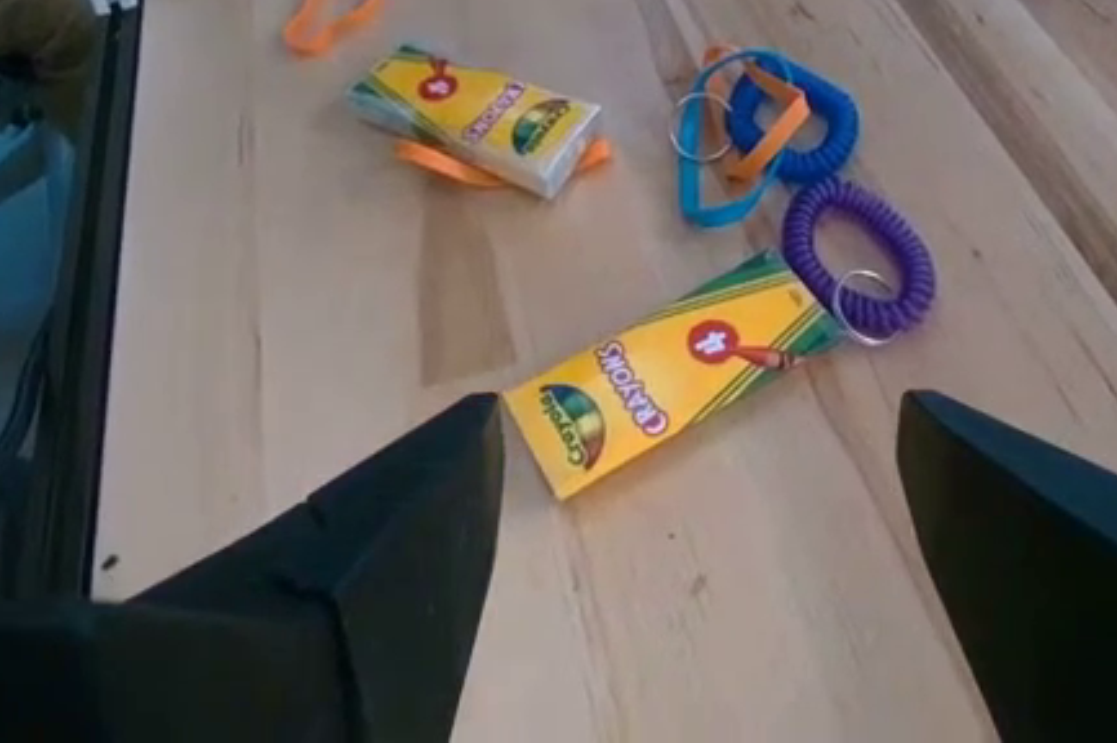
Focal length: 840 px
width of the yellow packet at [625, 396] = 35 mm
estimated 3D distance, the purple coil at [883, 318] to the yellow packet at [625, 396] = 83 mm
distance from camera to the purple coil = 256 mm
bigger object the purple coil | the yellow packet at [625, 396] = the yellow packet
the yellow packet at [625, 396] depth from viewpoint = 241 mm
